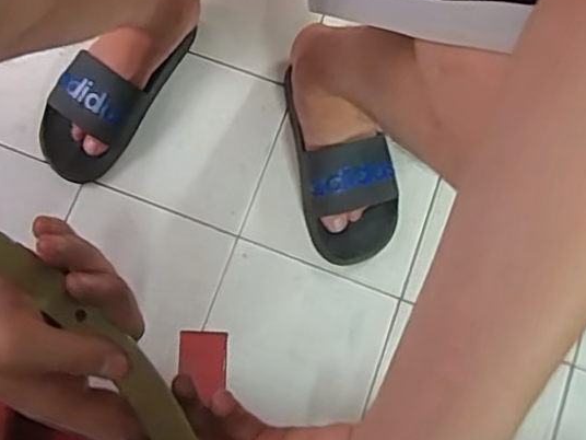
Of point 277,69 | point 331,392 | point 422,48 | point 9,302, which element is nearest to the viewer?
point 9,302

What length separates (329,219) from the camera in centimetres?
76.5

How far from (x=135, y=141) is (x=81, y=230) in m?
0.126

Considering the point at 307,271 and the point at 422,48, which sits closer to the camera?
the point at 422,48

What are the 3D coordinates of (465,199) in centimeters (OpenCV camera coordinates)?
(7.3, -0.9, 29.8)

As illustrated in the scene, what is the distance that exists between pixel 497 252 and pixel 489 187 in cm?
2.8

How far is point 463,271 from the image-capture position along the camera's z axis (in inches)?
11.21

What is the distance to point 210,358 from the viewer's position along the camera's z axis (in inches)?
21.15

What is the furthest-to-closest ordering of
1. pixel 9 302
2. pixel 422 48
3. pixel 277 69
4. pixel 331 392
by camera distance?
pixel 277 69, pixel 331 392, pixel 422 48, pixel 9 302

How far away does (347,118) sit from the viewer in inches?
29.95

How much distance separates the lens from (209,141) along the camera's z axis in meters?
0.790

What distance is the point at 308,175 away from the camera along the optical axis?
0.748 metres

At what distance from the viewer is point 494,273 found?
0.903 ft

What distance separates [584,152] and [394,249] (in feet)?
1.676

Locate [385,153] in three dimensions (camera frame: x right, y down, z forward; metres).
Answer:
(0.100, -0.076, 0.759)

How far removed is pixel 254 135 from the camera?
799 millimetres

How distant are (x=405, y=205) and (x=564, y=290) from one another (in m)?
0.519

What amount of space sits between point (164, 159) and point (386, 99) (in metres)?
0.364

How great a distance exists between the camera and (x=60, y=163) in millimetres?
741

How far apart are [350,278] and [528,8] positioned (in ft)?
1.614

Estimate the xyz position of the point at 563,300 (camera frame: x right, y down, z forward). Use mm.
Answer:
(101, 30, 270)

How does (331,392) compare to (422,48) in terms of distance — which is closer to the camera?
(422,48)

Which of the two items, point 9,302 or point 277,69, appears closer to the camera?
point 9,302
